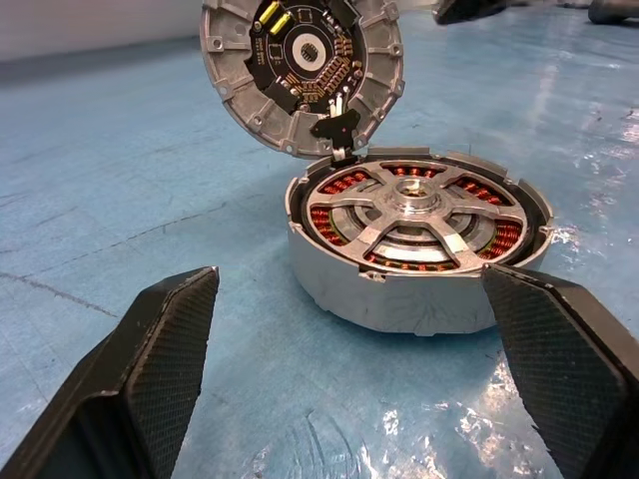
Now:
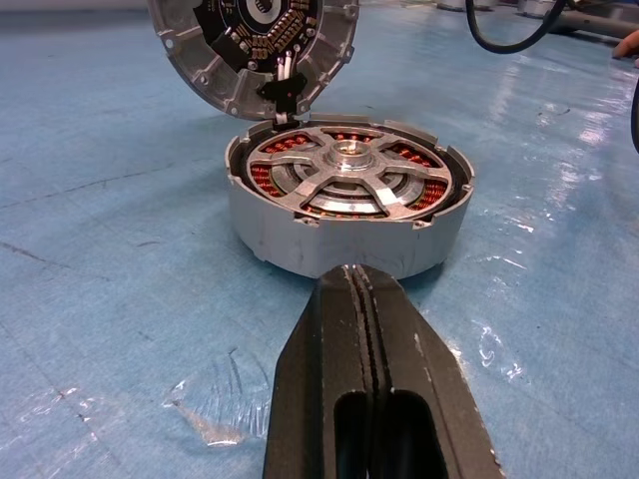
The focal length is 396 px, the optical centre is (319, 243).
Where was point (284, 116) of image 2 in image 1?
[341, 151]
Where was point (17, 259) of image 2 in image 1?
[91, 316]
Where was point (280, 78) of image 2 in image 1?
[332, 116]
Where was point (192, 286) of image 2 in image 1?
[260, 340]
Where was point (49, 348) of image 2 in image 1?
hidden
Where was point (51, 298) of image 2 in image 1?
hidden
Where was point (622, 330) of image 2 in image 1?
out of view
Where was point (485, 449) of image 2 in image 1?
on the gripper
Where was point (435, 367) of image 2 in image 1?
on the gripper
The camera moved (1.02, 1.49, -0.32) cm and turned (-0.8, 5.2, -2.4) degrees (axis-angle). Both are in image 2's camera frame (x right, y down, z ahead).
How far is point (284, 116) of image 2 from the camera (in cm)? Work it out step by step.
Match in image 1: (341, 151)
Lens distortion: small
With the camera's turn undone = (341, 151) rotated by (0.8, -5.2, 2.4) degrees = (309, 146)
Disparity in y = 146 - 116 = 30 px
Pixels from centre = 146 - 243 = -97 px
Depth = (focal length × move down - pixels from centre × move ahead) / disparity = (396 × 1.49 - (-97) × (-0.32)) / 30 = (590.04 - 31.04) / 30 = 559 / 30 = 18.6 cm
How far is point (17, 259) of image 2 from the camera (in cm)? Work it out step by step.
Match in image 1: (91, 316)
Lens distortion: small
With the camera's turn undone = (91, 316) rotated by (0.8, -5.2, 2.4) degrees = (38, 304)
Disparity in y = 304 - 259 = 45 px
Pixels from centre = 304 - 243 = 61 px
Depth = (focal length × move down - pixels from centre × move ahead) / disparity = (396 × 1.49 - 61 × (-0.32)) / 45 = (590.04 - (-19.52)) / 45 = 609.56 / 45 = 13.5 cm
